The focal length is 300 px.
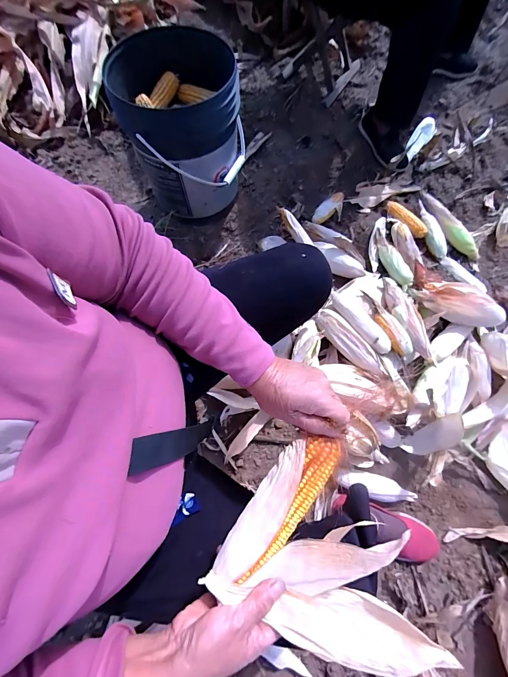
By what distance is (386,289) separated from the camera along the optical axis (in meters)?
0.845

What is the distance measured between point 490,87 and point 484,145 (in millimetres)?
385

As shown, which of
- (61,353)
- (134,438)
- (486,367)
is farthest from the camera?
(486,367)

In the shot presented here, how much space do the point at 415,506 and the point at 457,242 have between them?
0.814 metres

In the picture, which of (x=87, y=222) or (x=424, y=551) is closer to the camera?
(x=87, y=222)

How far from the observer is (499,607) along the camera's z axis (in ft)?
2.138

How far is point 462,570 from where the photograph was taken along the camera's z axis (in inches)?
28.17

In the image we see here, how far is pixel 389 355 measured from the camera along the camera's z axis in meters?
0.811

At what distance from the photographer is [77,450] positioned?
226mm

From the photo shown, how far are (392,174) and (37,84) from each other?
1.263 meters

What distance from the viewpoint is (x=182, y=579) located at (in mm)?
359

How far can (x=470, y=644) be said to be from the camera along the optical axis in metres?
0.690

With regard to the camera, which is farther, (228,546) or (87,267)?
(228,546)

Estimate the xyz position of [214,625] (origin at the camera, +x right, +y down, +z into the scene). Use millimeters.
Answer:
(-37, 272, 288)

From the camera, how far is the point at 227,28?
1.228 metres

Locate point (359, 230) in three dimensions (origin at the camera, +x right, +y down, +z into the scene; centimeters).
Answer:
(35.6, -36.4, 102.5)

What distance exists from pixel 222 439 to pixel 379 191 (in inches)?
39.44

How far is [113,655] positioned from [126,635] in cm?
2.3

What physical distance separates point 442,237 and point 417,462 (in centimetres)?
70.8

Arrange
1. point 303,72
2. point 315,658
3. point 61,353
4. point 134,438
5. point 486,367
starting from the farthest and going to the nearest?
point 303,72, point 486,367, point 315,658, point 134,438, point 61,353

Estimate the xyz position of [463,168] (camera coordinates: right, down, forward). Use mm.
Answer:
(776, -628, 1123)

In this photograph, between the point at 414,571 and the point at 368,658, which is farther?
the point at 414,571

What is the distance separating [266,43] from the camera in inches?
47.14
